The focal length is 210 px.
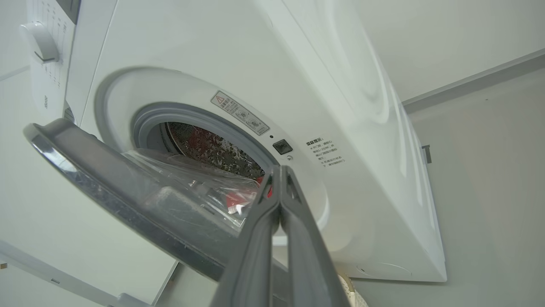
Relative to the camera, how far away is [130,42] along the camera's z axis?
21.8 centimetres

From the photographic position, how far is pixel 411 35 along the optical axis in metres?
0.628

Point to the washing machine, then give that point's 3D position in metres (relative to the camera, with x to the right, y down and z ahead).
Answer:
(374, 140), at (0.134, -0.038, 0.274)

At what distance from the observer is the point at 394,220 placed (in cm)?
29.8

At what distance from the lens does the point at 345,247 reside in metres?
0.395

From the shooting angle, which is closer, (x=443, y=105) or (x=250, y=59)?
(x=250, y=59)

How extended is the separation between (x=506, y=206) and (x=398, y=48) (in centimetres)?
53.0

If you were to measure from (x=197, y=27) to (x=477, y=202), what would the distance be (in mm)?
657

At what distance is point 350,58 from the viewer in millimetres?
275

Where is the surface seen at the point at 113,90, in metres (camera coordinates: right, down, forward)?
(-0.223, -0.111, 0.290)

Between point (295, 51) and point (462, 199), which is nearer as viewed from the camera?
point (295, 51)

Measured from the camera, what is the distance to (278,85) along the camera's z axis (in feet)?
0.684

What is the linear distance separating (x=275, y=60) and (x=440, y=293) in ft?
1.730

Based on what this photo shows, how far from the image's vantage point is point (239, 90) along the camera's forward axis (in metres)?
0.220

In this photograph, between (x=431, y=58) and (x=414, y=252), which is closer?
(x=414, y=252)

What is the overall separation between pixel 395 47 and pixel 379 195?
0.630 meters

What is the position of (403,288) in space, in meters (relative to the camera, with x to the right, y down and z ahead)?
(0.290, 0.263, 0.455)

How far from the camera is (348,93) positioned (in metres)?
0.245
